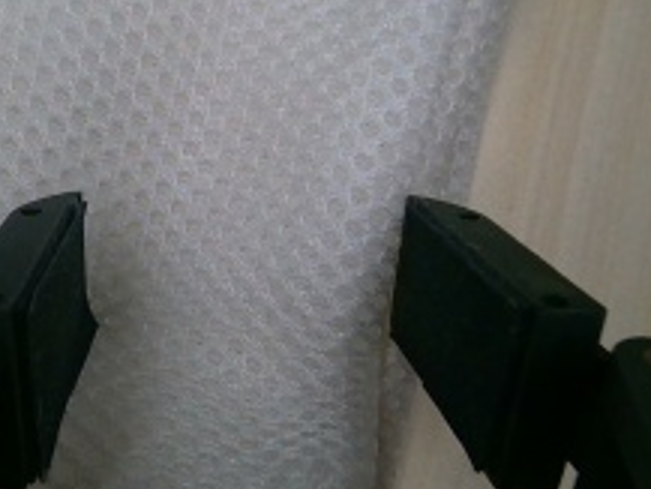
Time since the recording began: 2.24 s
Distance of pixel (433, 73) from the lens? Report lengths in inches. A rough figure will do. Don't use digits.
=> Five inches.
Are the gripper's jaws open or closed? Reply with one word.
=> Open
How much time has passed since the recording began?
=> 2.24 seconds
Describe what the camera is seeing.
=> Two black gripper fingers reach in from the left and right sides. Between and beyond them is a pale grey-white sheet of material with a bubbly, honeycomb-like texture. It lies on a light wood-coloured surface, which shows on the right.
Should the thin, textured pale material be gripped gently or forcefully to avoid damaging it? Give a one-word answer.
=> Gently
